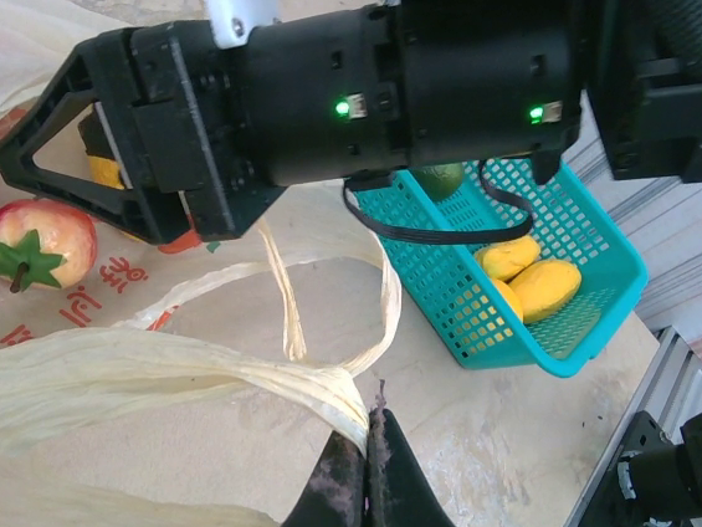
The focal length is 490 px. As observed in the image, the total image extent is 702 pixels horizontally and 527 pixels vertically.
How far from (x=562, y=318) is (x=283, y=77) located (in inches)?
16.57

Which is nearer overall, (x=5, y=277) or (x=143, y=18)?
(x=5, y=277)

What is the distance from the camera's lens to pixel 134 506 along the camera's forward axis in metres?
0.276

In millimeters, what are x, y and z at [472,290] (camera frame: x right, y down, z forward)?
(97, 21, 384)

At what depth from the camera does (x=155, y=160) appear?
148 mm

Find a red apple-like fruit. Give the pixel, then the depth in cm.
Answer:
(34,245), 27.5 cm

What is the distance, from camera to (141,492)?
283mm

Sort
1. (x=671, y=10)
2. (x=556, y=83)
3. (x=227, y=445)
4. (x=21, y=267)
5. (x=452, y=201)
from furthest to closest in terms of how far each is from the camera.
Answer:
(x=452, y=201)
(x=227, y=445)
(x=21, y=267)
(x=556, y=83)
(x=671, y=10)

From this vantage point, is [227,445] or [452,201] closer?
[227,445]

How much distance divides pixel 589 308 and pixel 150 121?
44.9 centimetres

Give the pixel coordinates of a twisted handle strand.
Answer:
(215, 373)

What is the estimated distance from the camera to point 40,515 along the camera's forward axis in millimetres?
256

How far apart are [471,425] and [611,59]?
360 mm

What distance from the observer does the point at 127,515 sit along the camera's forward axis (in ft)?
0.893

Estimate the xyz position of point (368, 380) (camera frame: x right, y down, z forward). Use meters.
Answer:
(0.014, 0.096, 0.398)

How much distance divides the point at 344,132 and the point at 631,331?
2.071 feet

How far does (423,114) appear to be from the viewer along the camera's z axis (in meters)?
0.148

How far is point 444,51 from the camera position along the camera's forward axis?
139mm

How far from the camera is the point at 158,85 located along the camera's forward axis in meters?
0.138
